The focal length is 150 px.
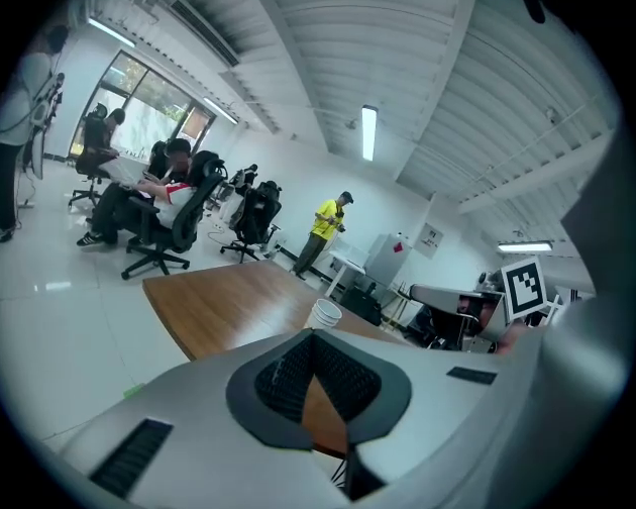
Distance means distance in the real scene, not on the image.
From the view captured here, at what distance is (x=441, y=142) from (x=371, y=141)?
108.1cm

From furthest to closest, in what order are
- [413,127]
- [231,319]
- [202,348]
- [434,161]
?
[434,161], [413,127], [231,319], [202,348]

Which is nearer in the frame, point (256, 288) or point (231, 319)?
point (231, 319)

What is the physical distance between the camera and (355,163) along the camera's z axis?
3323 millimetres

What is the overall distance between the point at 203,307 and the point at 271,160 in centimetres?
452.3

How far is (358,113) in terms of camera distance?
1.932m

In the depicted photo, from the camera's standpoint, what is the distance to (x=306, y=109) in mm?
2342

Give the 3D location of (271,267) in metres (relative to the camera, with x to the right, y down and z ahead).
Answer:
(-0.229, 0.062, 0.726)

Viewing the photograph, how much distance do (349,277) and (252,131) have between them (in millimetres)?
5262

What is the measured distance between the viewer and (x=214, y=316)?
0.299 metres

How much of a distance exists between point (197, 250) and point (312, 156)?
11.211 ft

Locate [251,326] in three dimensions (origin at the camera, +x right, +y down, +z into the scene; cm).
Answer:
(-16.2, 18.0, 34.1)

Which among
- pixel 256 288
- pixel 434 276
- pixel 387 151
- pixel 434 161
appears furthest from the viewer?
pixel 434 276

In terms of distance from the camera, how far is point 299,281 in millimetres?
753

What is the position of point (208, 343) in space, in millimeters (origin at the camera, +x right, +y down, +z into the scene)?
(-209, 174, 233)

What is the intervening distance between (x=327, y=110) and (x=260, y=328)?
3.064 m

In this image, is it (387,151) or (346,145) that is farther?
(346,145)

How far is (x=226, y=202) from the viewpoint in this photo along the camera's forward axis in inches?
127.29

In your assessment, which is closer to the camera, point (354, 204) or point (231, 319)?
point (231, 319)

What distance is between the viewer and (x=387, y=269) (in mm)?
2691

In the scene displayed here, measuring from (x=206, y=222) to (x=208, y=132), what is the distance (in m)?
3.223

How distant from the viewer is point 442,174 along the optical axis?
2.233 meters

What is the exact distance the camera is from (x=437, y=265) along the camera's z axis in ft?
9.418
